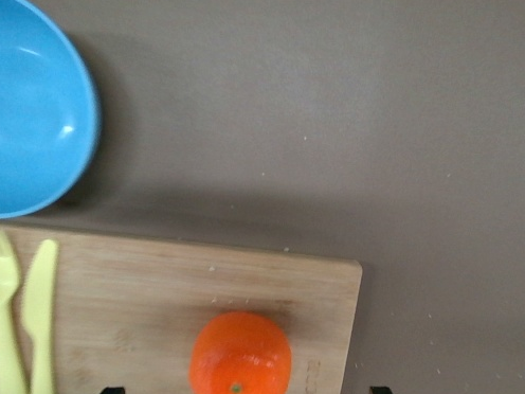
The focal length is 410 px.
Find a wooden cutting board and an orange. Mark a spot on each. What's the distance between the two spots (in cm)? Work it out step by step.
Wooden cutting board: at (136, 299), depth ≈ 31.6 cm
Orange: at (241, 357), depth ≈ 27.1 cm
Difference across the image ≈ 9.1 cm
Depth difference = 31.6 − 27.1 = 4.5 cm
Distance = √(difference across the image² + depth difference²) = √(9.1² + 4.5²) = 10.2 cm
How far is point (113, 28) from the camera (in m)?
0.285
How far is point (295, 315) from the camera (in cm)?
32.6
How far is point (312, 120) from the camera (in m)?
0.307
